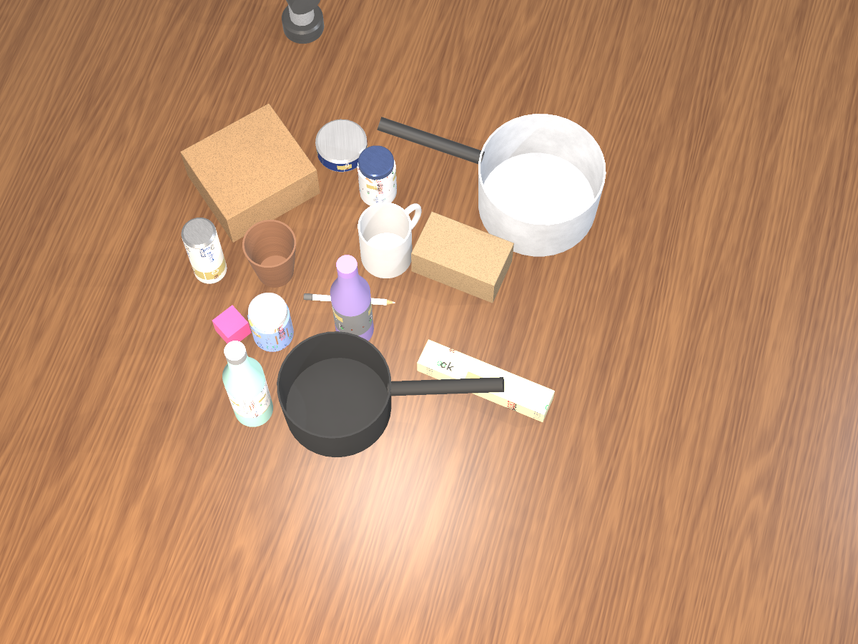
The spot at pixel (139, 392) has a depth from the camera of 2.23 meters.
From the look of it, the box located at (470, 367) is 2.21 meters from the camera.
The distance from the camera to the can located at (204, 250) is 2.19 meters.
From the viewpoint of this photo, the bottle located at (246, 386) is 2.07 meters away.
Of the spot at pixel (203, 71) and the spot at pixel (776, 562), the one farther from the camera is the spot at pixel (203, 71).
